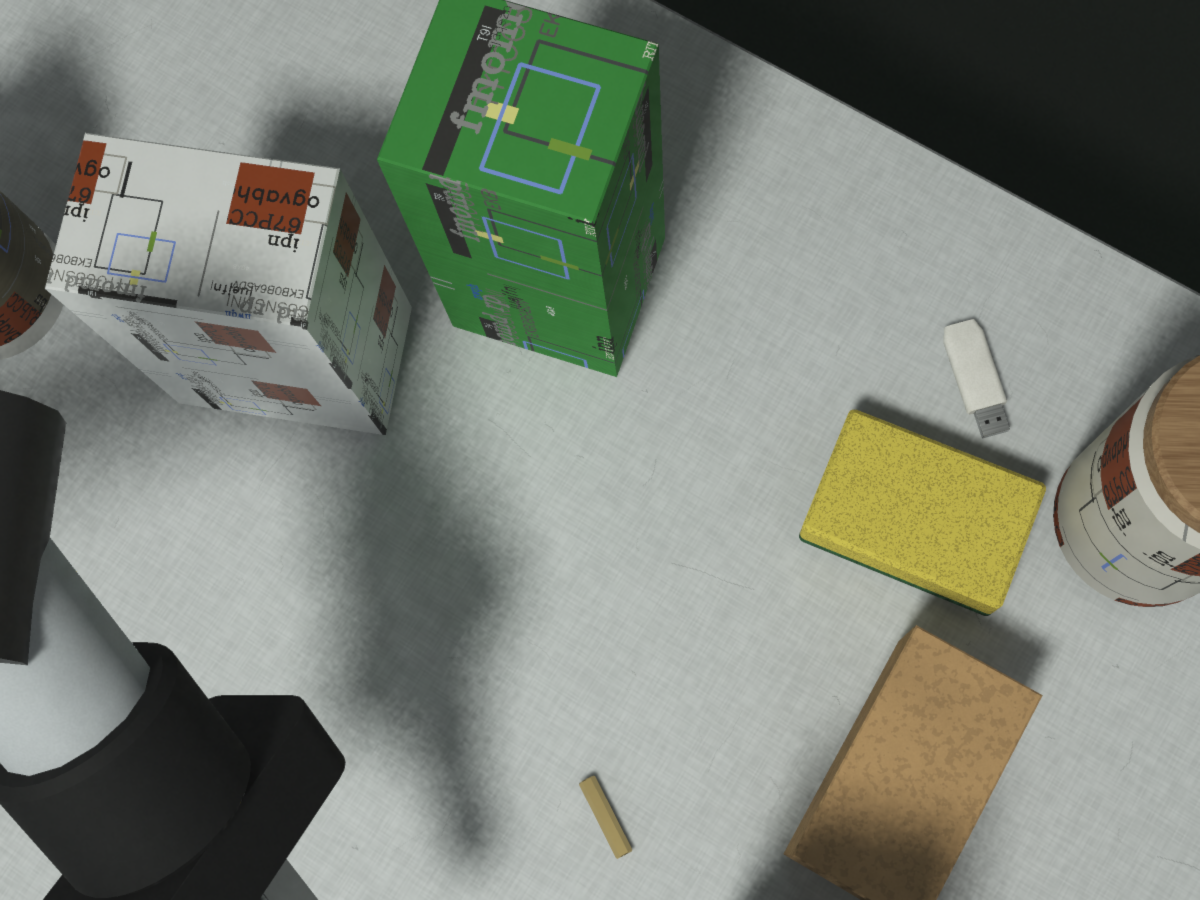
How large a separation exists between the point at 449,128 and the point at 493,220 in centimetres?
3.7

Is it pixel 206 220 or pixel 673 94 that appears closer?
pixel 206 220

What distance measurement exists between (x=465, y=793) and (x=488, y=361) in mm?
190

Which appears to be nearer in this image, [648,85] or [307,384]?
[648,85]

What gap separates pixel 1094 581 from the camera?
67.2cm

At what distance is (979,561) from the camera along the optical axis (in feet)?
2.184

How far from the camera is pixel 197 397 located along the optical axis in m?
0.709

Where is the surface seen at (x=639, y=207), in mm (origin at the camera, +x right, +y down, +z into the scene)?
(15, -94, 628)

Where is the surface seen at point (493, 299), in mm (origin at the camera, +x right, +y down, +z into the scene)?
(-44, -62, 666)

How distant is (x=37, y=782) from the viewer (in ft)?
1.446

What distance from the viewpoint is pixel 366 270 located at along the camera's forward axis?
0.640 m

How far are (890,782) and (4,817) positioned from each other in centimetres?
37.2

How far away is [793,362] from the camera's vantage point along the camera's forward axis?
0.718m

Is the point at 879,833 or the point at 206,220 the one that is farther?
the point at 879,833

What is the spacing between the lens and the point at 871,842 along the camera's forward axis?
614 millimetres

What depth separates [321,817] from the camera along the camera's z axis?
2.239 ft

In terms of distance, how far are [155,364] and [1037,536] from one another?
37.8cm
